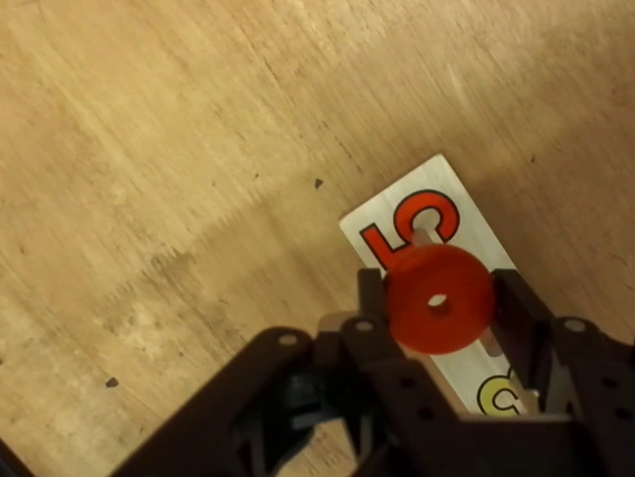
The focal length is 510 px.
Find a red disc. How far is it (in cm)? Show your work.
Pixel: (439, 287)
Edges: (433, 244), (447, 352)
Span in the image = sqrt((447 - 433)**2 + (352 - 244)**2) = 109 px
True span ~ 3.5 cm
Depth = focal length * true span / span in the image = 510 * 3.5 / 109 = 16.4 cm
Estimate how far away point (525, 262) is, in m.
0.23
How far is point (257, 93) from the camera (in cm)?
22.3
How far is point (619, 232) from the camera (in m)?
0.23
